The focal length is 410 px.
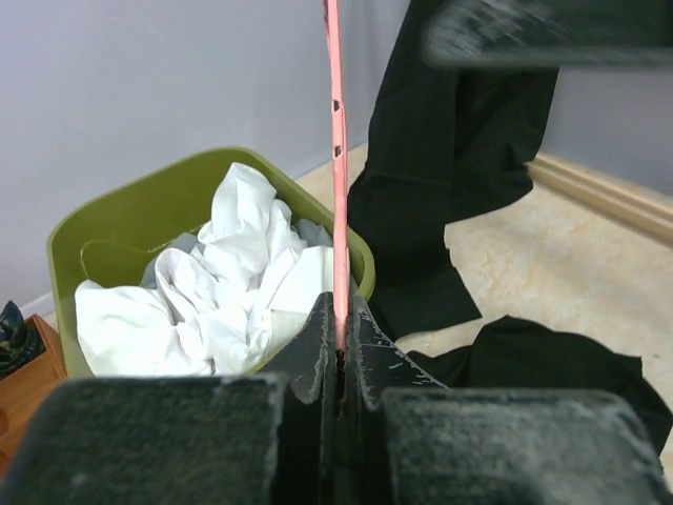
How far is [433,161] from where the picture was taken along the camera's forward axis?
44.7 centimetres

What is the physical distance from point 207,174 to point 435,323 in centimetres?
38.2

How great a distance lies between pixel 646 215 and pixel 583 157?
0.232 metres

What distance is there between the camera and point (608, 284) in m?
0.518

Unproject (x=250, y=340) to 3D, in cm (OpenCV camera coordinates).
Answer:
(-7.2, 6.9, 32.5)

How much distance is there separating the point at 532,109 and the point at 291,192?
0.451m

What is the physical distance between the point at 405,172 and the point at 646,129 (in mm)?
457

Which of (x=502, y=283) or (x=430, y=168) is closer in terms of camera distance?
(x=430, y=168)

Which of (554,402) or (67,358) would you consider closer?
(554,402)

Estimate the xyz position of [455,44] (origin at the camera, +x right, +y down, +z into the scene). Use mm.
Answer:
(38, -69, 136)

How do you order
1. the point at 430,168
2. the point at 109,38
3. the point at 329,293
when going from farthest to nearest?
the point at 109,38, the point at 430,168, the point at 329,293

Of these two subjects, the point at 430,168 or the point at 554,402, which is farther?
the point at 430,168

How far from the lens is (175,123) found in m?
0.663

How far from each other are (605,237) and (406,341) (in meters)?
0.331

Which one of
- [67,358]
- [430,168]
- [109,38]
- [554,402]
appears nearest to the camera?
[554,402]

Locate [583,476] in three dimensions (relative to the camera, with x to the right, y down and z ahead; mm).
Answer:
(18, 16, 29)

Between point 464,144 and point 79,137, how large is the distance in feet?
1.938

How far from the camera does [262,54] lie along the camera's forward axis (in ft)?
2.278

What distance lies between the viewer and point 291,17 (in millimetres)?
694

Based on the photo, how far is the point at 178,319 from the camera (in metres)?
0.433

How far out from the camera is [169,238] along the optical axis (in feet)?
2.032

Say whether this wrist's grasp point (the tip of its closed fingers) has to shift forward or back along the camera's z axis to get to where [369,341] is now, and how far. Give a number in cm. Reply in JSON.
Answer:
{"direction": "back", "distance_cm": 5.0}

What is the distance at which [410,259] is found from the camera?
52.1 cm

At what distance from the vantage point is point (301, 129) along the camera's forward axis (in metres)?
0.814

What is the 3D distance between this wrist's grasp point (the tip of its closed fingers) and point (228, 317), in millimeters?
292

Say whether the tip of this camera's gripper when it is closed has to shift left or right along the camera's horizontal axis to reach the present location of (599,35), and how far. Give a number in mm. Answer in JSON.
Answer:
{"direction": "right", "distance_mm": 76}

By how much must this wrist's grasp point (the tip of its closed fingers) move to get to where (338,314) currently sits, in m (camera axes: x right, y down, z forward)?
(-0.002, -0.001, -0.027)
